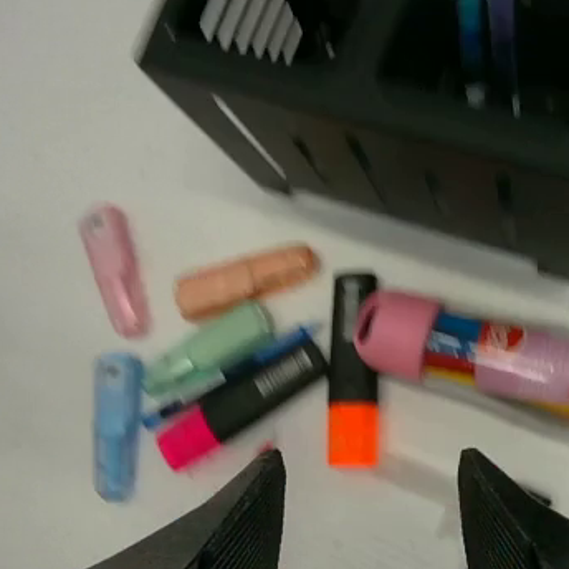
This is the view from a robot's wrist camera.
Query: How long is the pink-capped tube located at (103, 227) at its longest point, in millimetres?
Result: 86 millimetres or so.
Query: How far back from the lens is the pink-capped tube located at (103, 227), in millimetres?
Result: Estimated at 392 millimetres.
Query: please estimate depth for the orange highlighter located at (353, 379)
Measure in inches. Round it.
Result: Its depth is about 13 inches.
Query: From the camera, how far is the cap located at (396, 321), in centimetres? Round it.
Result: Its depth is about 31 centimetres.
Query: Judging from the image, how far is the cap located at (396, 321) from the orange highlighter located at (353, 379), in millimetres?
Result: Roughly 45 millimetres in a straight line.
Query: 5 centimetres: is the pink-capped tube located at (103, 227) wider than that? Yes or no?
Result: no
